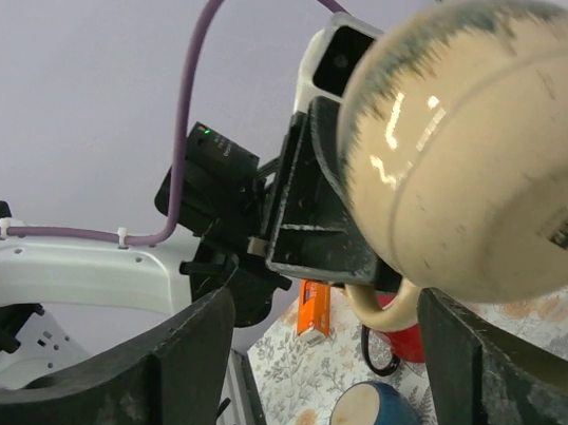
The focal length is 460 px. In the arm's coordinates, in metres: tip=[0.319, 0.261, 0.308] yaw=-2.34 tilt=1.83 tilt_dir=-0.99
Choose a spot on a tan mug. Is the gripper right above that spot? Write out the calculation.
Tan mug: pixel (502, 130)
Where the gripper would land: below the image
Error right in the image: about 0.072 m
Error up in the image: about -0.005 m (measured in the arm's xy plane; from this camera angle, the point appears above the landing spot)
Image right, in the arm's axes = (cos(yaw), sin(yaw)) = (cos(-2.34), sin(-2.34)) = (-0.696, -0.718)
Image up, in the arm's axes = (-sin(yaw), cos(yaw)) = (0.718, -0.696)
Move = error right * image right + error up * image up = 0.072 * (-0.696, -0.718) + (-0.005) * (0.718, -0.696) = (-0.054, -0.048) m
Target = tip + move = (0.319, 0.261) + (-0.054, -0.048) = (0.265, 0.213) m
Distance to move = sqrt((-0.054)^2 + (-0.048)^2) = 0.072 m
Lined up (within 0.02 m)? 0.072 >= 0.02, so no
